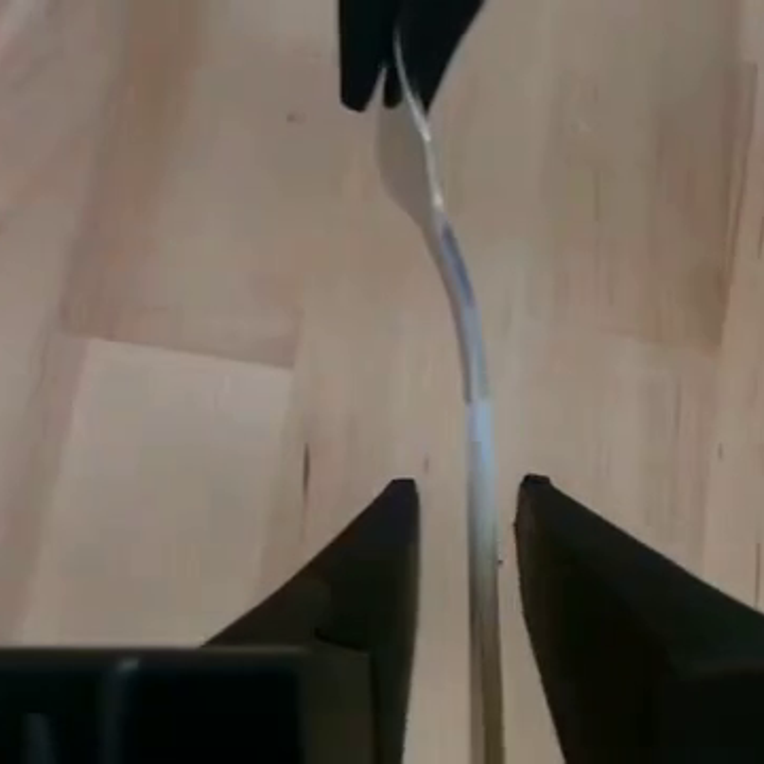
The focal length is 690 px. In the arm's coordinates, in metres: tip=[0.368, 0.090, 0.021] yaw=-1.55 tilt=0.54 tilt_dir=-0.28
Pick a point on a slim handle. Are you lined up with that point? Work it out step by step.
Slim handle: at (465, 363)
Going straight down, the gripper lands at: (436, 501)
Offset right in the picture ≈ 0.007 m
Offset up in the picture ≈ 0.028 m
Picture right, in the arm's axes = (cos(yaw), sin(yaw)) = (cos(-1.55), sin(-1.55)) = (0.021, -1.000)
Picture up, in the arm's axes = (-sin(yaw), cos(yaw)) = (1.000, 0.021)
Move = offset right × picture right + offset up × picture up = 0.007 × (0.021, -1.000) + 0.028 × (1.000, 0.021) = (0.028, -0.006) m
Target = tip + move = (0.368, 0.090) + (0.028, -0.006) = (0.396, 0.084) m
Distance to move = √(0.028² + (-0.006)²) = 0.029 m
Lined up (within 0.02 m)? 0.029 ≥ 0.02, so no
